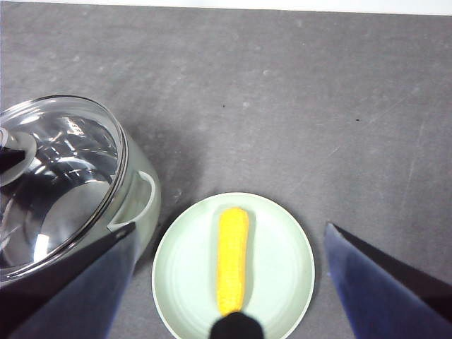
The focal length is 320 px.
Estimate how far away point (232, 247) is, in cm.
38.7
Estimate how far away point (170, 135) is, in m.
0.55
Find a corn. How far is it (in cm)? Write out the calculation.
Pixel: (233, 232)
Edges: (228, 314), (234, 207)
Apparent size = √((234 − 228)² + (314 − 207)²) = 107 px
Actual size ≈ 12.6 cm
Depth = focal length × actual size / apparent size = 320 × 12.6 / 107 = 37.7 cm
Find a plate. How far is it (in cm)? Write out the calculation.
Pixel: (280, 259)
Edges: (153, 265), (313, 265)
Apparent size = 313 − 153 = 160 px
Actual size ≈ 19.9 cm
Depth = focal length × actual size / apparent size = 320 × 19.9 / 160 = 39.8 cm
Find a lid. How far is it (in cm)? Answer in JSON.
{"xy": [57, 185], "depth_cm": 48.1}
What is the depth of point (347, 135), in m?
0.50
